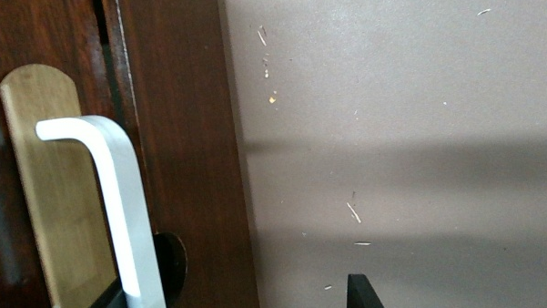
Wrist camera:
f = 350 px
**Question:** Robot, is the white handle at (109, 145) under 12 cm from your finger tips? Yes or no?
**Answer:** Yes.

